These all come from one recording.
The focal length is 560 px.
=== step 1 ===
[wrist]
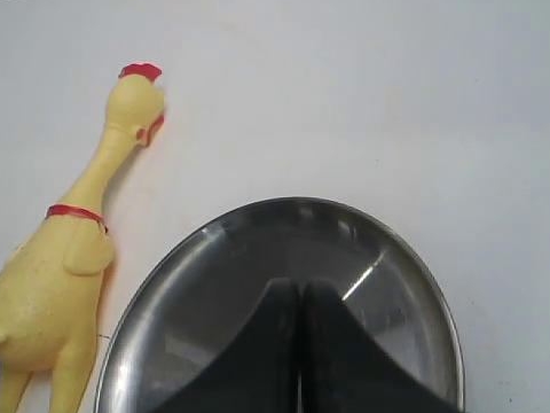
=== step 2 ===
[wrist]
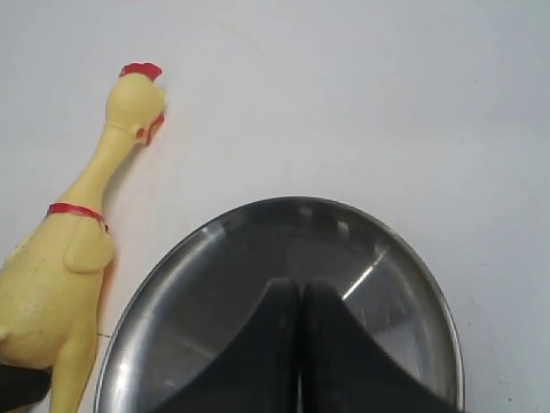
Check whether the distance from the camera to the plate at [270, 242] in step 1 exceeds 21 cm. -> Yep
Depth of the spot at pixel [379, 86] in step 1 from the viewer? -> Seen from the camera, the spot at pixel [379, 86] in step 1 lies at a depth of 47.0 cm.
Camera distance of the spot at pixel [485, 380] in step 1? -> The spot at pixel [485, 380] in step 1 lies at roughly 33.6 cm from the camera.
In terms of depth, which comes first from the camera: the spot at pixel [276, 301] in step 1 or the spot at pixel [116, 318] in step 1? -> Checking the spot at pixel [276, 301] in step 1 against the spot at pixel [116, 318] in step 1, the one with less depth is the spot at pixel [276, 301] in step 1.
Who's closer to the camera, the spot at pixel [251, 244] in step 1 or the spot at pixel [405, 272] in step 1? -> Looking at the spot at pixel [251, 244] in step 1 and the spot at pixel [405, 272] in step 1, what sits nearer the lens is the spot at pixel [405, 272] in step 1.
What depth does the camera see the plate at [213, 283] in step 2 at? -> The scene depth at the plate at [213, 283] in step 2 is 44.6 cm.
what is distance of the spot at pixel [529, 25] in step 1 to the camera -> The range from the camera to the spot at pixel [529, 25] in step 1 is 43.3 cm.
